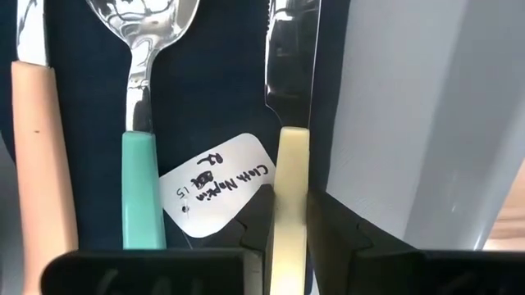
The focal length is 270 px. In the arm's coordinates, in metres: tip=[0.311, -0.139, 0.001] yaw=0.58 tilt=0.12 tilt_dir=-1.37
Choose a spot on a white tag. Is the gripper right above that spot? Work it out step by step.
White tag: at (208, 188)
Where the gripper would land: (289, 194)
Offset right in the image ~ -0.033 m
Offset up in the image ~ 0.005 m
Image right, in the arm's axes = (cos(yaw), sin(yaw)) = (cos(0.58), sin(0.58)) = (0.836, 0.548)
Image up, in the arm's axes = (-sin(yaw), cos(yaw)) = (-0.548, 0.836)
Move = offset right * image right + offset up * image up = -0.033 * (0.836, 0.548) + 0.005 * (-0.548, 0.836) = (-0.030, -0.014) m
Goal = tip + move = (0.311, -0.139) + (-0.030, -0.014) = (0.281, -0.153) m
Length of the move = sqrt((-0.030)**2 + (-0.014)**2) = 0.033 m
Lined up (within 0.02 m)? 0.033 >= 0.02, so no
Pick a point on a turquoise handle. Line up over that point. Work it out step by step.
Turquoise handle: at (143, 222)
Where the gripper would land: (289, 194)
Offset right in the image ~ -0.054 m
Offset up in the image ~ -0.003 m
Image right, in the arm's axes = (cos(yaw), sin(yaw)) = (cos(0.58), sin(0.58)) = (0.836, 0.548)
Image up, in the arm's axes = (-sin(yaw), cos(yaw)) = (-0.548, 0.836)
Move = offset right * image right + offset up * image up = -0.054 * (0.836, 0.548) + (-0.003) * (-0.548, 0.836) = (-0.043, -0.032) m
Goal = tip + move = (0.311, -0.139) + (-0.043, -0.032) = (0.268, -0.171) m
Length of the move = sqrt((-0.043)**2 + (-0.032)**2) = 0.054 m
Lined up before the move (within 0.02 m)? 0.054 >= 0.02, so no
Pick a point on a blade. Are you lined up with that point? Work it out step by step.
Blade: at (292, 33)
Where the gripper would land: (289, 194)
Offset right in the image ~ -0.002 m
Offset up in the image ~ 0.061 m
Image right, in the arm's axes = (cos(yaw), sin(yaw)) = (cos(0.58), sin(0.58)) = (0.836, 0.548)
Image up, in the arm's axes = (-sin(yaw), cos(yaw)) = (-0.548, 0.836)
Move = offset right * image right + offset up * image up = -0.002 * (0.836, 0.548) + 0.061 * (-0.548, 0.836) = (-0.035, 0.050) m
Goal = tip + move = (0.311, -0.139) + (-0.035, 0.050) = (0.276, -0.089) m
Length of the move = sqrt((-0.035)**2 + 0.050**2) = 0.061 m
Lined up (within 0.02 m)? 0.061 >= 0.02, so no
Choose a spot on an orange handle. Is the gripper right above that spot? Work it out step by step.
Orange handle: at (43, 169)
Where the gripper would land: (289, 194)
Offset right in the image ~ -0.086 m
Offset up in the image ~ 0.019 m
Image right, in the arm's axes = (cos(yaw), sin(yaw)) = (cos(0.58), sin(0.58)) = (0.836, 0.548)
Image up, in the arm's axes = (-sin(yaw), cos(yaw)) = (-0.548, 0.836)
Move = offset right * image right + offset up * image up = -0.086 * (0.836, 0.548) + 0.019 * (-0.548, 0.836) = (-0.082, -0.031) m
Goal = tip + move = (0.311, -0.139) + (-0.082, -0.031) = (0.229, -0.170) m
Length of the move = sqrt((-0.082)**2 + (-0.031)**2) = 0.088 m
Lined up (within 0.02 m)? 0.088 >= 0.02, so no
